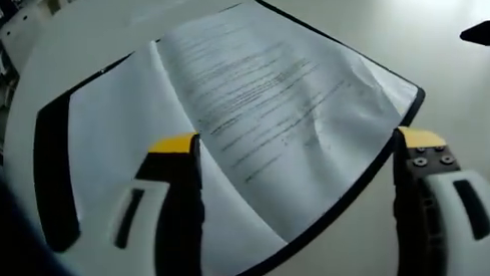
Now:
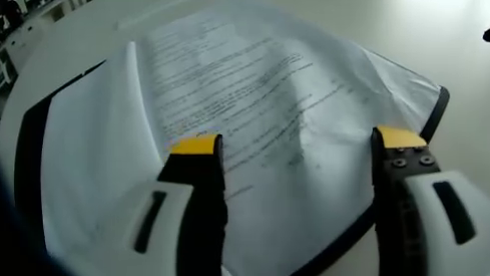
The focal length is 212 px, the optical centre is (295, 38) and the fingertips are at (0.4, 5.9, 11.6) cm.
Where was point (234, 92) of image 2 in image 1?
[257, 87]
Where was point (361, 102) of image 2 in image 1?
[358, 95]
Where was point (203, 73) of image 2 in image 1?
[228, 70]
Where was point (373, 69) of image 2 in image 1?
[368, 72]
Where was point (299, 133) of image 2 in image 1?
[314, 122]
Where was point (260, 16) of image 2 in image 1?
[272, 21]
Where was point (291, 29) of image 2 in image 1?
[300, 35]
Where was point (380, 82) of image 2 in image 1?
[374, 80]
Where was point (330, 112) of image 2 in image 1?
[335, 106]
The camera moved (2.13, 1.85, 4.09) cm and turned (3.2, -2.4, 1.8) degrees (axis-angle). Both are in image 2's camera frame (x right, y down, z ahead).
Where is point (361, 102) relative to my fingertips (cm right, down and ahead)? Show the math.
Same point in image 1: (358, 95)
Lens distortion: small
Without the rotation = (358, 95) rotated by (-3.2, 2.4, -1.8) degrees = (371, 107)
Shift in x = 371 - 361 = 10 px
Pixels from centre = 371 - 295 = 76 px
Depth = (focal length * move right - pixels from centre * move ahead) / shift = (212 * 2.13 - 76 * 4.09) / 10 = (451.56 - 310.84) / 10 = 140.72 / 10 = 14.1 cm
Right of the camera ~ 4.7 cm
Down from the camera ~ 4.6 cm
Offset = (right, down, depth) - fingertips = (4.7, 4.6, 14.1) - (0.4, 5.9, 11.6) = (4.3, -1.3, 2.5) cm
Would closing now pinch that exact spot? no
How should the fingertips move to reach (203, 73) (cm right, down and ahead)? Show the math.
Same point in image 1: (228, 70)
Lens distortion: too large to triangulate
Depth by eye ~ 17.3 cm
Right of the camera ~ -8.1 cm
Down from the camera ~ 3.2 cm
Offset = (right, down, depth) - fingertips = (-8.1, 3.2, 17.3) - (0.4, 5.9, 11.6) = (-8.5, -2.7, 5.7) cm
Would closing now pinch that exact spot? no
